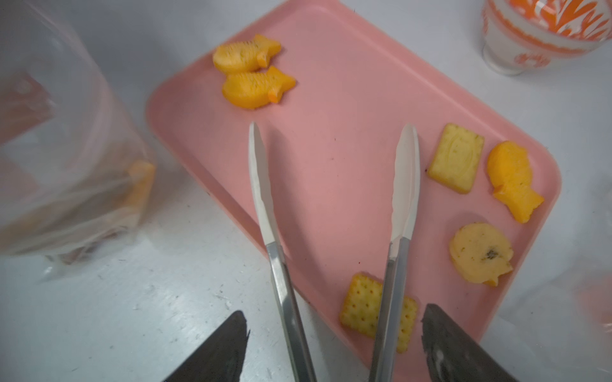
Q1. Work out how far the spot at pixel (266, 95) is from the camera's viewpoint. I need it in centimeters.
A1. 19.4 centimeters

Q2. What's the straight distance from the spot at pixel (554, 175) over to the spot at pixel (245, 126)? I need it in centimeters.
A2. 27.3 centimeters

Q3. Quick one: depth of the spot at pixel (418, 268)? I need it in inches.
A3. 6.3 inches

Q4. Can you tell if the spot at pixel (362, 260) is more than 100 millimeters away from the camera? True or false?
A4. true

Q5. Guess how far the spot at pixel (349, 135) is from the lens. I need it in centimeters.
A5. 19.6 centimeters

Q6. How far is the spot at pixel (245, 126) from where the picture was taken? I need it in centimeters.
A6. 19.2 centimeters

